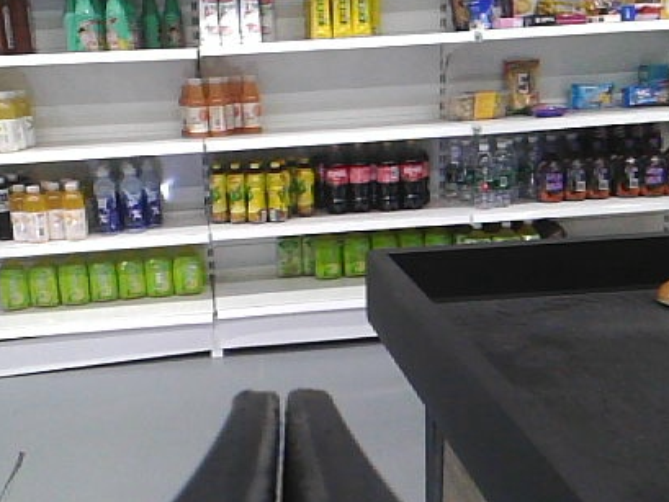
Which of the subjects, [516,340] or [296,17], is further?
[296,17]

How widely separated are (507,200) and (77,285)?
150.4 cm

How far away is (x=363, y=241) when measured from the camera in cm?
291.5

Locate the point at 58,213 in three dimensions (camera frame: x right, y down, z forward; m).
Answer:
(-0.886, -0.120, 2.550)

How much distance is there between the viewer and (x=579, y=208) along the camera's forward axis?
2.802 metres

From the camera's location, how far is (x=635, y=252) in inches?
45.34

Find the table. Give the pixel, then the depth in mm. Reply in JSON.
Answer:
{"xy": [612, 422], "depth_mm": 755}

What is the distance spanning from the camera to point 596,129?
9.632ft

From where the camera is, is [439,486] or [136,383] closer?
[439,486]

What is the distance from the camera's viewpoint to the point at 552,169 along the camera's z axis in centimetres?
284.2

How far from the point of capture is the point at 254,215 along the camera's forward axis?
2.717m

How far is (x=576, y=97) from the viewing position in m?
2.939

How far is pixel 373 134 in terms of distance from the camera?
2.690m

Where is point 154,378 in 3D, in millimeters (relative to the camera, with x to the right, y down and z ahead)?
(-565, 401, 2511)

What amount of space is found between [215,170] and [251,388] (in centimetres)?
77.2

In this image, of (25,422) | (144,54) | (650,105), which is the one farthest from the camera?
(650,105)

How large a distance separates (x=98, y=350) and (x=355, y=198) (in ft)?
3.287

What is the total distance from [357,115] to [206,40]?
648 millimetres
